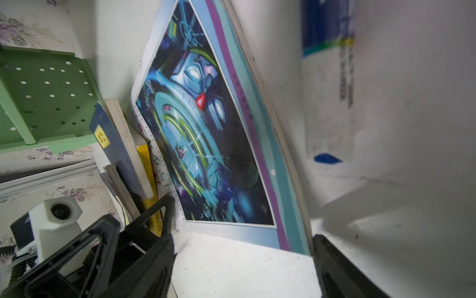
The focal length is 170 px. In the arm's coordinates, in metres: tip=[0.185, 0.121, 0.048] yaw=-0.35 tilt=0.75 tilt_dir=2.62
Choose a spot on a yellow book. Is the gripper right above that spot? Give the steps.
Yellow book: pixel (154, 222)
Spot straight below the gripper: (271, 211)
Error right in the image ≈ -0.207 m
Error up in the image ≈ -0.125 m
Image right, in the arm's axes = (cos(yaw), sin(yaw)) = (cos(-0.35), sin(-0.35)) = (0.939, -0.343)
Image up, in the arm's axes = (-sin(yaw), cos(yaw)) = (0.343, 0.939)
Move = error right × image right + error up × image up = -0.207 × (0.939, -0.343) + (-0.125) × (0.343, 0.939) = (-0.237, -0.046) m
Target = tip + move = (0.185, 0.121) + (-0.237, -0.046) = (-0.052, 0.075) m
Distance to move = √((-0.237)² + (-0.046)²) = 0.241 m
Lined up (within 0.02 m)? 0.241 ≥ 0.02, so no
